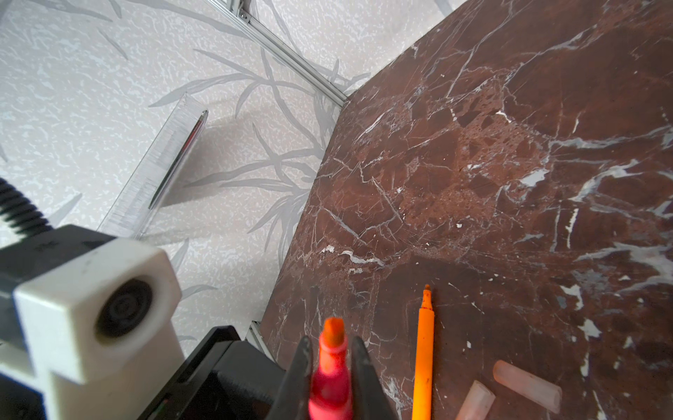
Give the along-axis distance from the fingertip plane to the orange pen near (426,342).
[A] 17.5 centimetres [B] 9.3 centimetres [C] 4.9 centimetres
[B] 9.3 centimetres
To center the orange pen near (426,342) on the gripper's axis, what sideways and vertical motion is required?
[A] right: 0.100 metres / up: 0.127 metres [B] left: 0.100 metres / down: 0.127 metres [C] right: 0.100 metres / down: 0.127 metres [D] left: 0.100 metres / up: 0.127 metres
[C] right: 0.100 metres / down: 0.127 metres
